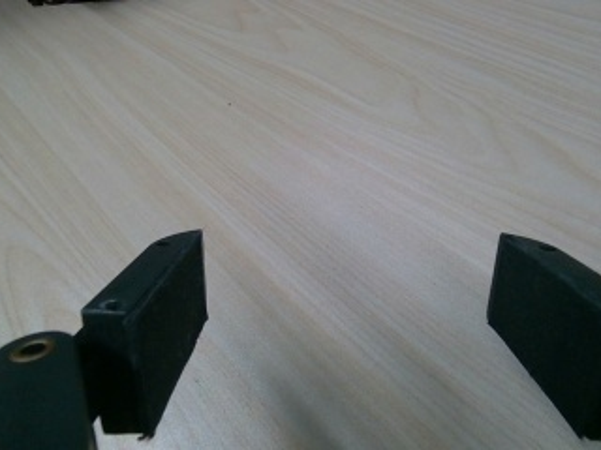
Prompt: In this picture, how far from the camera is the surface at x=385, y=29?
Response: about 0.231 m

Prompt: Work out how far the surface at x=363, y=332 is from the camera's viewpoint.
Response: about 0.130 m

Prompt: How far from the camera would you say the surface at x=245, y=145 is?
Response: about 0.189 m

